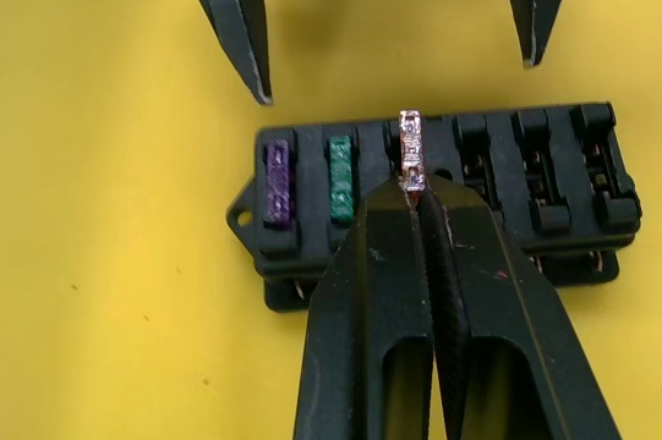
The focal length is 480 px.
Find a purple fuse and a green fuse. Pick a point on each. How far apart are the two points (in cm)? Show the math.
Purple fuse: pixel (279, 201), depth ≈ 10.7 cm
Green fuse: pixel (342, 201), depth ≈ 11.0 cm
Difference in the image plane ≈ 1.4 cm
Depth difference = 11.0 − 10.7 = 0.3 cm
Distance = √(difference in the image plane² + depth difference²) = √(1.4² + 0.3²) = 1.4 cm
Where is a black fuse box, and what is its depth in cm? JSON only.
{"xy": [554, 182], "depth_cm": 11.3}
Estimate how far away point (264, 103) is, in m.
0.13
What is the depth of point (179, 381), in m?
0.12
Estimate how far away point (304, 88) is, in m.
0.15
